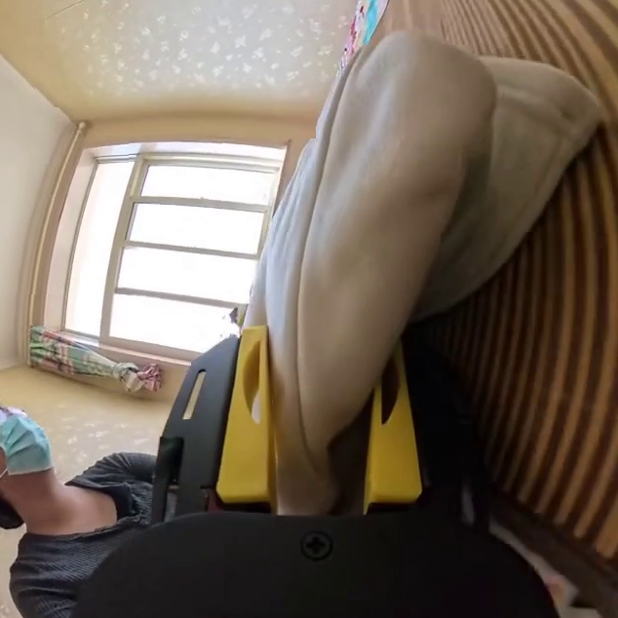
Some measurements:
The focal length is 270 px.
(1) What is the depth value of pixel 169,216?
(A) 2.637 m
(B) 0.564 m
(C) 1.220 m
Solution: (A) 2.637 m
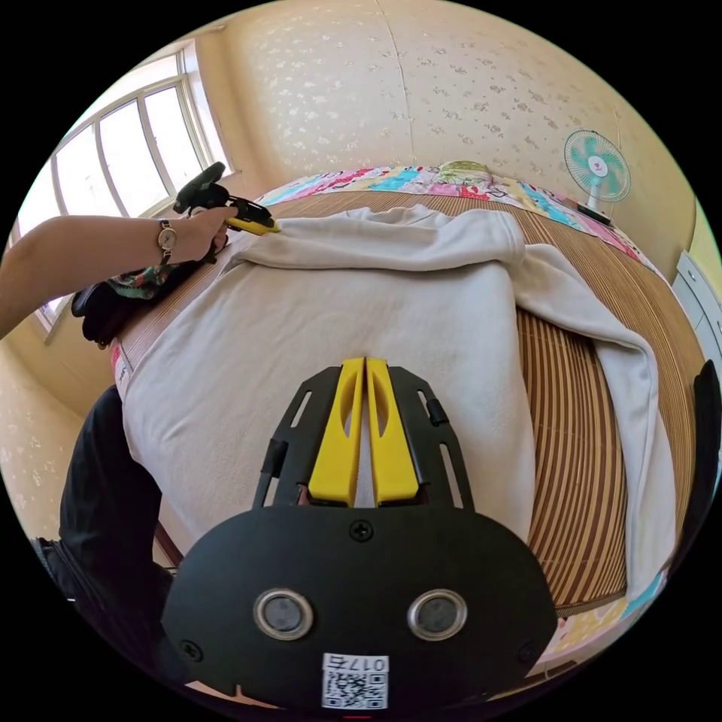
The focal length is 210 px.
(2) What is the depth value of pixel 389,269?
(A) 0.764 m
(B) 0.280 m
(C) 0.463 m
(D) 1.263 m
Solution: (B) 0.280 m
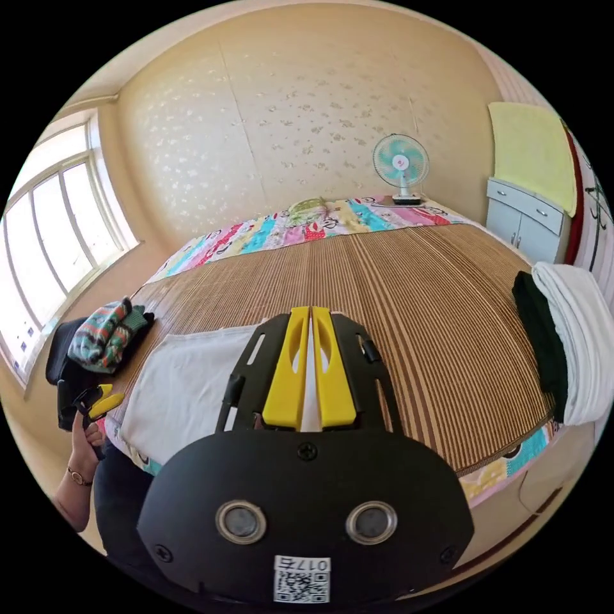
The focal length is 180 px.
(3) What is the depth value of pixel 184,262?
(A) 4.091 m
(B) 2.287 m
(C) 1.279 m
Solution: (C) 1.279 m
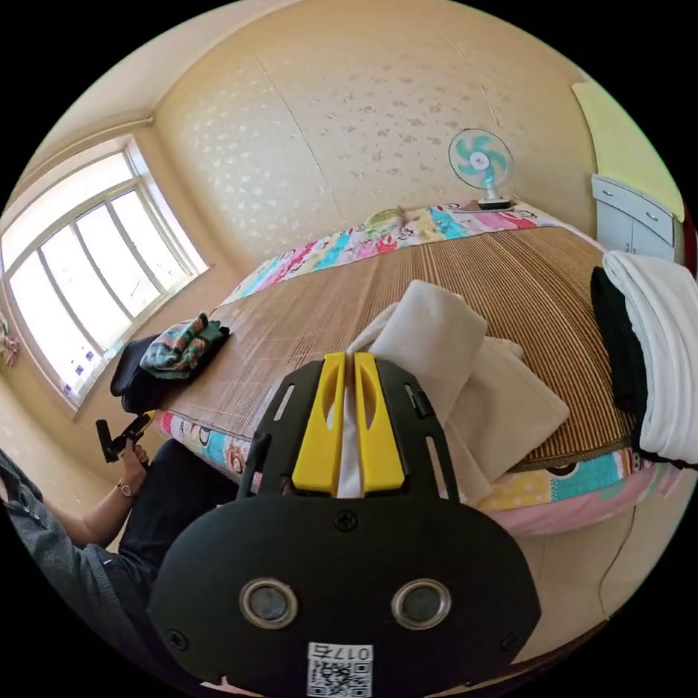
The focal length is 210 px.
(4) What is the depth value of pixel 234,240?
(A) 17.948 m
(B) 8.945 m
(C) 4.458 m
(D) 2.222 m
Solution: (D) 2.222 m
